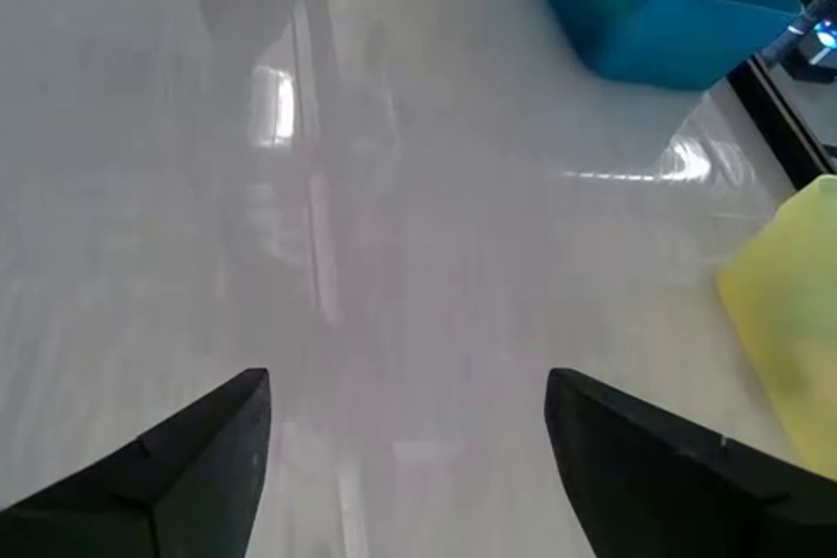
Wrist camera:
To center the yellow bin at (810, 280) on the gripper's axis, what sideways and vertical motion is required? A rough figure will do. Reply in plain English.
It's 20 cm right and 2 cm down.

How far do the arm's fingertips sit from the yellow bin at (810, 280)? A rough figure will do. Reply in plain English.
Roughly 24 cm.

